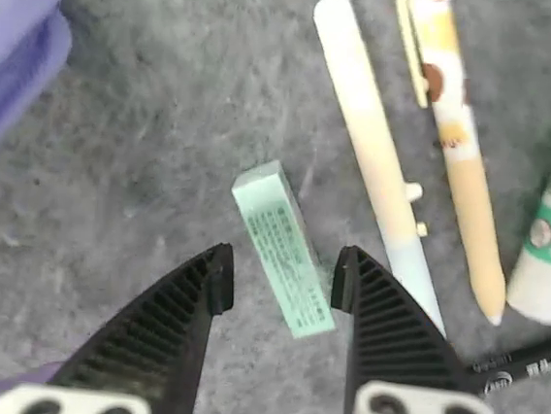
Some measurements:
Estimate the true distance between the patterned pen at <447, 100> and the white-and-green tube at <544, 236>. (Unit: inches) Just about 2.3in.
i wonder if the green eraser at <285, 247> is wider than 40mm Nope.
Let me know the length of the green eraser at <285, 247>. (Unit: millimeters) I make the green eraser at <285, 247> about 60mm.
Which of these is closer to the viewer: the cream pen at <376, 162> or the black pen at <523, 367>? It's the cream pen.
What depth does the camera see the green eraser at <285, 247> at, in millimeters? 140mm, roughly.
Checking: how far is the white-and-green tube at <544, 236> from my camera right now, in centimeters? It's 14.6cm away.
